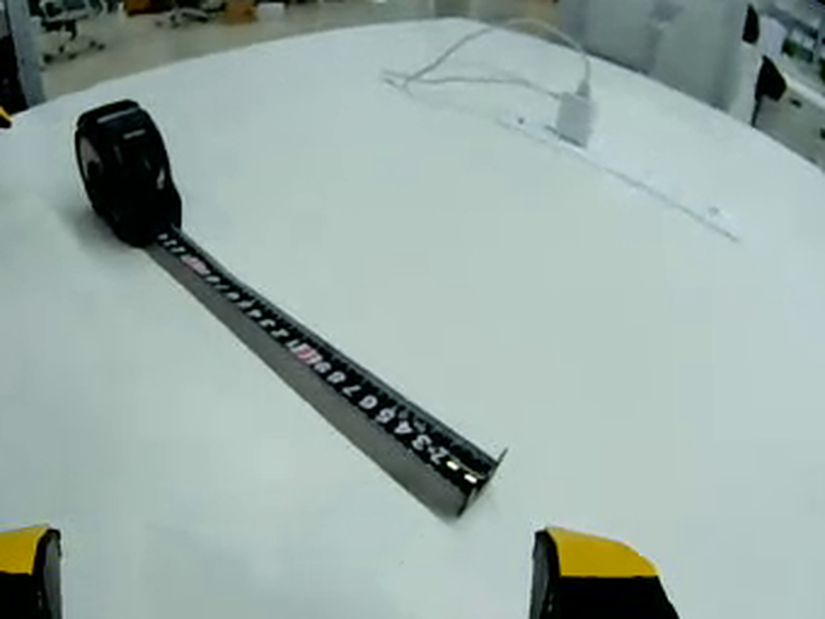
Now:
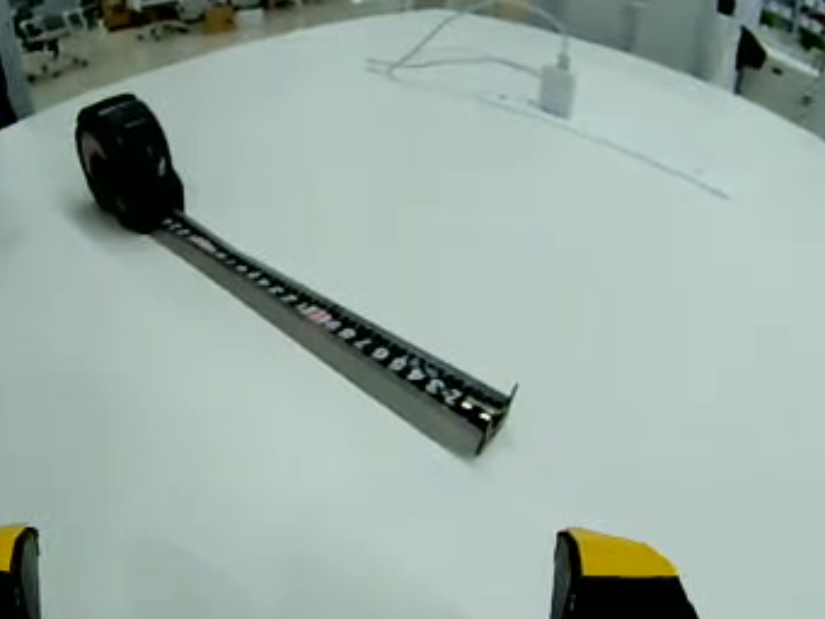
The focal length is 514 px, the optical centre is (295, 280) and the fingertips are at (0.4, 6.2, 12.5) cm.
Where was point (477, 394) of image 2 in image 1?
[464, 455]
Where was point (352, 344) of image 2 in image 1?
[339, 390]
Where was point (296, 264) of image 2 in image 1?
[290, 294]
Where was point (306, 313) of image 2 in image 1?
[296, 351]
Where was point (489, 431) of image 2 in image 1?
[473, 494]
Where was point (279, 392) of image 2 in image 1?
[261, 434]
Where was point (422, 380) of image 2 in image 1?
[408, 435]
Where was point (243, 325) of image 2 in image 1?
[230, 354]
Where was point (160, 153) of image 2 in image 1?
[160, 165]
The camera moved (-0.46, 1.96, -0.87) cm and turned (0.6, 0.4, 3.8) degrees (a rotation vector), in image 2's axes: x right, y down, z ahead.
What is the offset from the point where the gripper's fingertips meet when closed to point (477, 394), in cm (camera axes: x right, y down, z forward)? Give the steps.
Same point in image 1: (464, 455)
Lens distortion: too large to triangulate
Depth ≈ 19.5 cm
Right of the camera ≈ 7.3 cm
Down from the camera ≈ 4.6 cm
From the fingertips = (right, down, depth) − fingertips = (7.3, 4.6, 19.5) − (0.4, 6.2, 12.5) = (6.9, -1.6, 7.0) cm
Would closing now pinch that exact spot? no
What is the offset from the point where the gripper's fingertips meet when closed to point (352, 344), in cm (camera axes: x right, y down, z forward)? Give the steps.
Same point in image 1: (339, 390)
Lens distortion: small
Corrected for the turn = (339, 390) rotated by (-0.6, -0.4, -3.8) degrees = (343, 393)
Parallax in y = 393 − 344 = 49 px
Pixels from centre = 393 − 280 = 113 px
Depth = (focal length × move down − pixels from centre × move ahead) ÷ parallax = (514 × 1.96 − 113 × (-0.87)) ÷ 49 = (1007.44 − (-98.31)) ÷ 49 = 1105.75 ÷ 49 = 22.6 cm
Right of the camera = (x − centre x) × depth ÷ focal length = (352 − 295) × 22.6 ÷ 514 = 2.5 cm
Down from the camera = (y − centre y) × depth ÷ focal length = (344 − 280) × 22.6 ÷ 514 = 2.8 cm
From the fingertips = (right, down, depth) − fingertips = (2.5, 2.8, 22.6) − (0.4, 6.2, 12.5) = (2.1, -3.4, 10.1) cm
Would closing now pinch that exact spot? no
